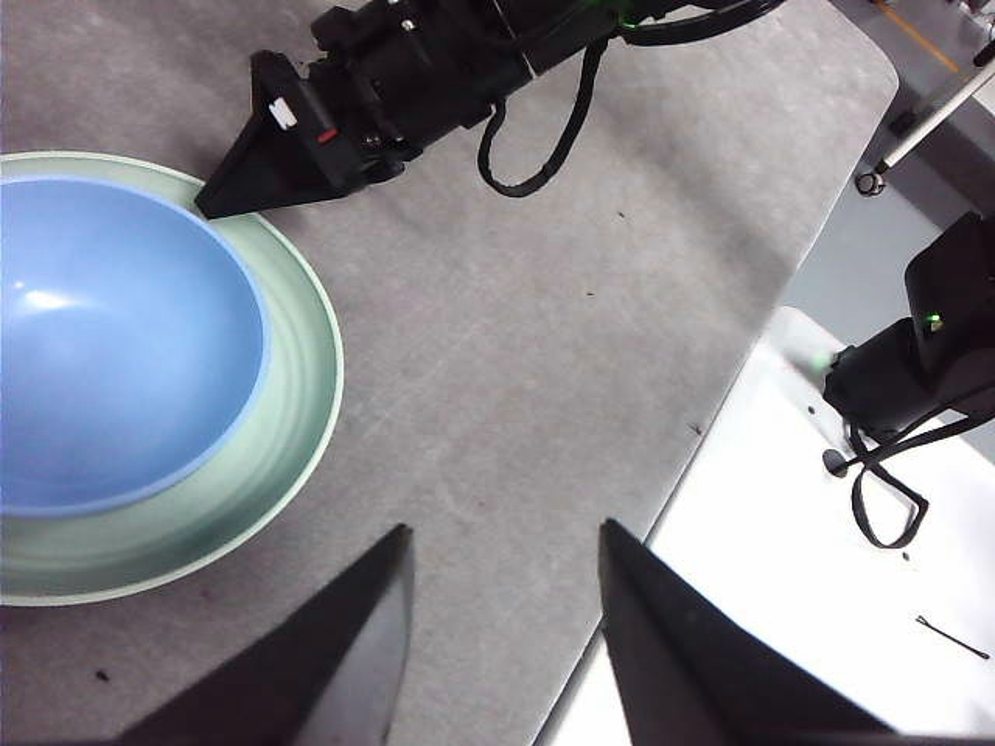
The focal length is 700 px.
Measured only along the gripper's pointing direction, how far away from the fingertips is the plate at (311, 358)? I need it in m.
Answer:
0.209 meters.
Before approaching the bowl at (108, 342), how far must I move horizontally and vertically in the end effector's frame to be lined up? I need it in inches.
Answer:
7.0 inches left, then 1.0 inches down.
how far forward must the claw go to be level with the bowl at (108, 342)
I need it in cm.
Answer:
19.1 centimeters.
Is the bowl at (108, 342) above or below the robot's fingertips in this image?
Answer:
Above.
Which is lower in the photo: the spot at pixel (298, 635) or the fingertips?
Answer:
The spot at pixel (298, 635).
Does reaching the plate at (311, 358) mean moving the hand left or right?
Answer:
Left.
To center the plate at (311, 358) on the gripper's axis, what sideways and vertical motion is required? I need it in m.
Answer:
0.094 meters left, then 0.039 meters down.
